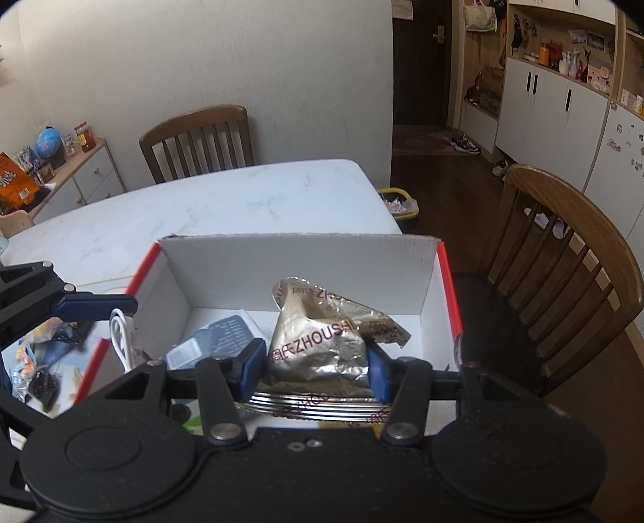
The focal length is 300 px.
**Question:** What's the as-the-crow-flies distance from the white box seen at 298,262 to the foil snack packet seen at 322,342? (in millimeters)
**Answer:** 160 mm

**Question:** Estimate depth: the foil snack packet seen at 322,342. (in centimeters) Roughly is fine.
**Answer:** 13 cm

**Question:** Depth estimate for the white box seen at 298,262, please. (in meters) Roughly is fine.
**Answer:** 0.28 m

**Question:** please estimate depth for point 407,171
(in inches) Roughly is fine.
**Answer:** 81 in

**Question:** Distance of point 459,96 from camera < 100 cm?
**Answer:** no

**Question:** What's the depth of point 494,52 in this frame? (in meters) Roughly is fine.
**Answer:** 1.68 m

